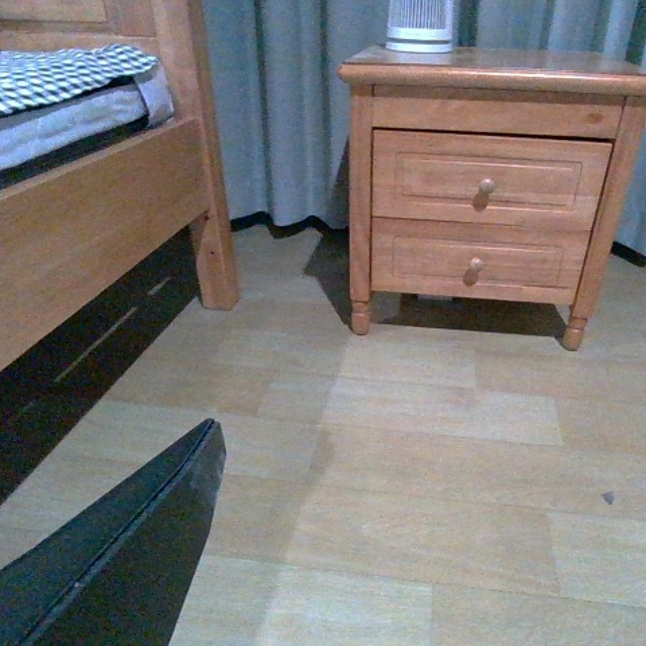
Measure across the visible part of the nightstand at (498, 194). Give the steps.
True span ≈ 44.1 cm
Opposite edges: (350, 183), (622, 204)
Span in the image = √((622 − 350)² + (204 − 183)²) = 273 px
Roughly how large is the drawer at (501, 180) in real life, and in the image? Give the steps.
True span ≈ 36.3 cm
Opposite edges: (373, 172), (600, 187)
Span in the image = √((600 − 373)² + (187 − 172)²) = 227 px
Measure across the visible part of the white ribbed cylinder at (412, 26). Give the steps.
True span ≈ 11.0 cm
Opposite edges: (388, 26), (452, 26)
Span in the image = 452 − 388 = 64 px
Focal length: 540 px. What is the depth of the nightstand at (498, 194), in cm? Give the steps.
Distance from the camera = focal length × true span ÷ span in the image = 540 × 44.1 ÷ 273 = 87.2 cm
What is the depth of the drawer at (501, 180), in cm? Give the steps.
Distance from the camera = focal length × true span ÷ span in the image = 540 × 36.3 ÷ 227 = 86.4 cm
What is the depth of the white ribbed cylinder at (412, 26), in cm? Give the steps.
Distance from the camera = focal length × true span ÷ span in the image = 540 × 11.0 ÷ 64 = 92.8 cm
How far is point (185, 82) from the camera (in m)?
0.842
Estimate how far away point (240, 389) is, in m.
0.899
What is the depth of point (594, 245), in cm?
89.6
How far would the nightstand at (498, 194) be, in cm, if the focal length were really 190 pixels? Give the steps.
Distance from the camera = focal length × true span ÷ span in the image = 190 × 44.1 ÷ 273 = 30.7 cm
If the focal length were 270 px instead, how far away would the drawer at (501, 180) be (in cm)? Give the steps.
Distance from the camera = focal length × true span ÷ span in the image = 270 × 36.3 ÷ 227 = 43.2 cm
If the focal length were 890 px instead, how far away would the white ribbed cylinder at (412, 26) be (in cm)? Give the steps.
Distance from the camera = focal length × true span ÷ span in the image = 890 × 11.0 ÷ 64 = 153.0 cm
